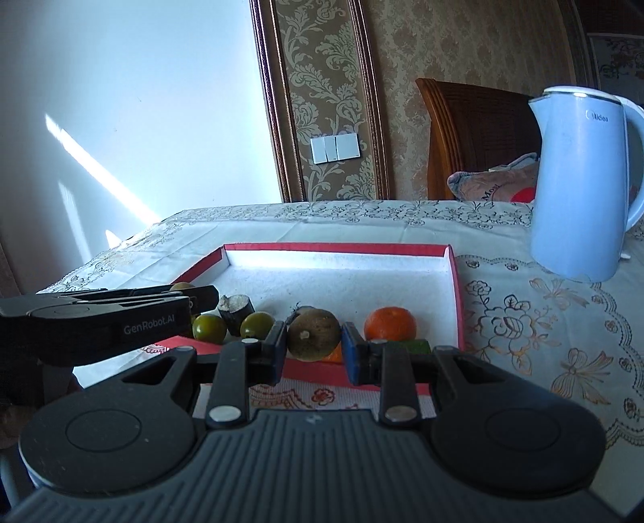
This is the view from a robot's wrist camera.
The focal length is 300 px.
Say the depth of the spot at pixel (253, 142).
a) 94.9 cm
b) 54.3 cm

a

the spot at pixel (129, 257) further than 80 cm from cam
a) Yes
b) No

b

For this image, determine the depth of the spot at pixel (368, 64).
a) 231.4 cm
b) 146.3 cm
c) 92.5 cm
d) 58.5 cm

c

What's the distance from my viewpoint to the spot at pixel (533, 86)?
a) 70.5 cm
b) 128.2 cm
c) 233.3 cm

b

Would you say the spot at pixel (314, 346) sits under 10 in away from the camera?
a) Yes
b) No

a

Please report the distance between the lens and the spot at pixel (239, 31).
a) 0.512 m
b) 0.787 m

b

